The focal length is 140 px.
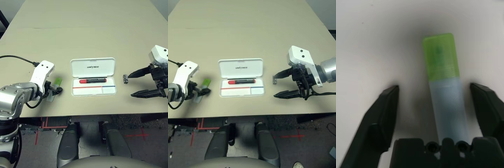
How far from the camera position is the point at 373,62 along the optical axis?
0.121 m

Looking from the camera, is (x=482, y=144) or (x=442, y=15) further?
(x=442, y=15)

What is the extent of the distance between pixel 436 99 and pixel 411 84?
2.6cm

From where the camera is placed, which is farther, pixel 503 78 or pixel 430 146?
pixel 503 78

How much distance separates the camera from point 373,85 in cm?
12.3

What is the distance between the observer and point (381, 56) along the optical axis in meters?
0.120

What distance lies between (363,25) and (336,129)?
96mm

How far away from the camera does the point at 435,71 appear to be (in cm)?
10.8

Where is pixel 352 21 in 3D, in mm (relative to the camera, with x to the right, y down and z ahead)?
(-58, -53, 120)

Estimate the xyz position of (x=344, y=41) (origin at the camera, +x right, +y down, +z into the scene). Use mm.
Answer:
(-65, -37, 122)

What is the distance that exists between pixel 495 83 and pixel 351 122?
0.131 meters

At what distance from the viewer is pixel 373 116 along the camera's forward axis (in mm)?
83

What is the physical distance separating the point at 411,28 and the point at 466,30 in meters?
0.047

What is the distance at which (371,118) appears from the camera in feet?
0.269

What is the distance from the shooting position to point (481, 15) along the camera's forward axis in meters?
0.112

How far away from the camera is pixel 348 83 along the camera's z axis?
12.4cm

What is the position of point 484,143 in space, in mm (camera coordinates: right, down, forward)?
(30, 28, 63)

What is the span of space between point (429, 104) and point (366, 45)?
0.245ft

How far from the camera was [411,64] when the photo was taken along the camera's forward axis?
12.0 centimetres

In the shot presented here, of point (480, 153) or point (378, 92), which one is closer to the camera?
point (480, 153)

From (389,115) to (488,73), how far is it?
8.7 centimetres
